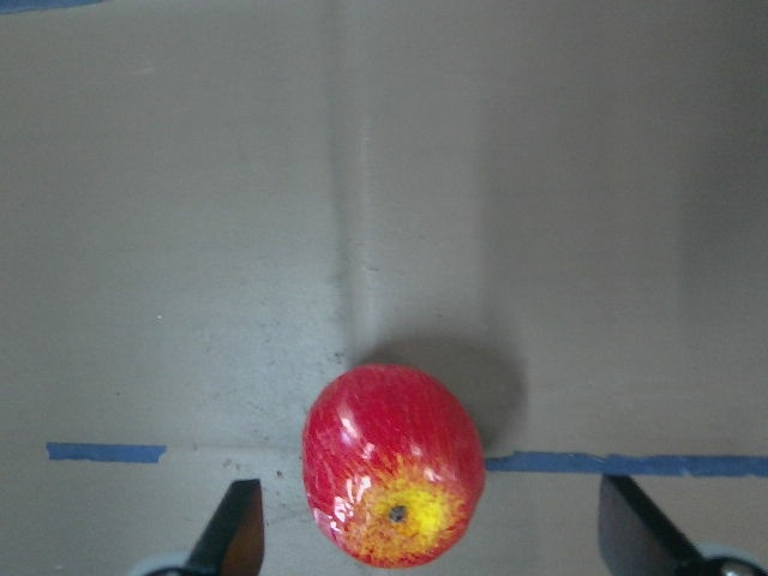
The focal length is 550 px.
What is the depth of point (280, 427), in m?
0.285
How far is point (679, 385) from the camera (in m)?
0.251
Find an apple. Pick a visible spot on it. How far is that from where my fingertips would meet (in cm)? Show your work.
Where the fingertips would meet: at (428, 492), depth: about 16.0 cm
Apple: at (393, 450), depth: about 20.8 cm
Ahead = object depth - fingertip depth = 20.8 - 16.0 = 4.8 cm
Right of the fingertips: about -1.0 cm
Down from the fingertips: about 0.2 cm
Distance = sqrt(ahead^2 + right^2 + down^2) = sqrt(4.8^2 + (-1.0)^2 + 0.2^2) = 4.9 cm
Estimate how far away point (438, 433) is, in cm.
21.2
